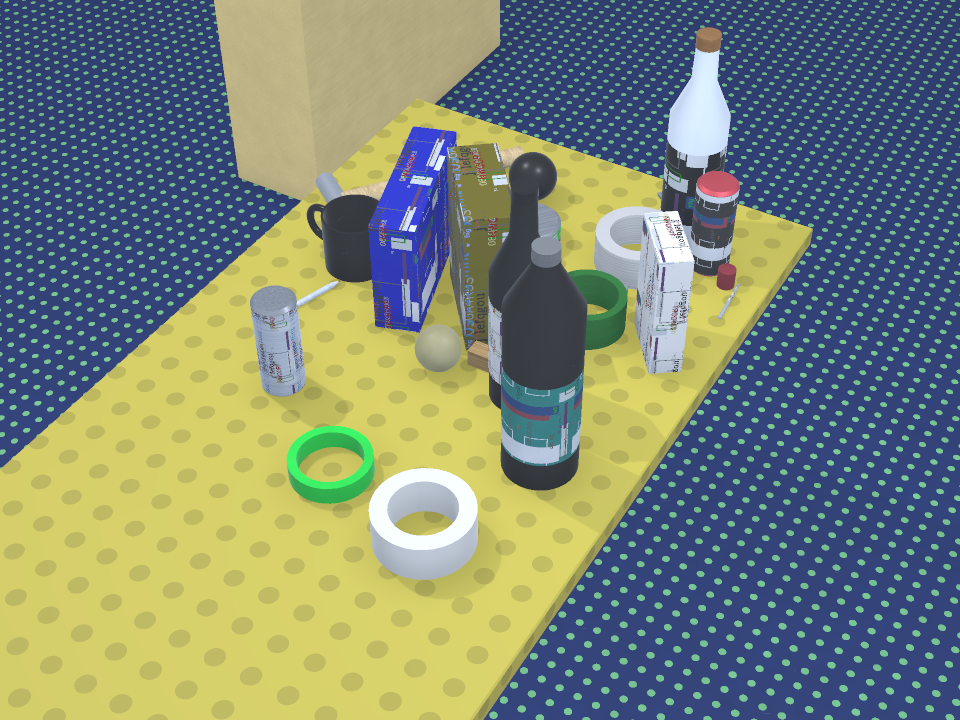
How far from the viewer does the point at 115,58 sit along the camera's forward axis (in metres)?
3.50

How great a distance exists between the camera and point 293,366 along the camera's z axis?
1736 millimetres

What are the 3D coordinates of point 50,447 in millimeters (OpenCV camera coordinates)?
(-491, 100, 1706)

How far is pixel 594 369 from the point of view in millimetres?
1797

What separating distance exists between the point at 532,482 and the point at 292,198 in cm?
158.9

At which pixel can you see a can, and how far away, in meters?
(713, 221), 1.860 meters

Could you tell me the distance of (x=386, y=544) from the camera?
154.5 centimetres

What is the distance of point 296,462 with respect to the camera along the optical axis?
5.447 ft

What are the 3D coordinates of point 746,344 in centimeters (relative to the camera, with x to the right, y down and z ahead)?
(49.3, -2.9, 275.9)

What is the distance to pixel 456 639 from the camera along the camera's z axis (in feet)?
4.94

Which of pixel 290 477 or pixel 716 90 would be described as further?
pixel 716 90

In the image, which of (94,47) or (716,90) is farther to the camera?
(94,47)

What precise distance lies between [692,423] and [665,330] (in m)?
0.89

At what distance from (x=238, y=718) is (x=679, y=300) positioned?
2.229 feet

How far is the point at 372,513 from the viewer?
156.7 centimetres

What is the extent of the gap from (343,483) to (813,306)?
1458 mm

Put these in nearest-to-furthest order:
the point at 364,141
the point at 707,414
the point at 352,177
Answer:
the point at 352,177 → the point at 707,414 → the point at 364,141

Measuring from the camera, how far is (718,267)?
1.90 m
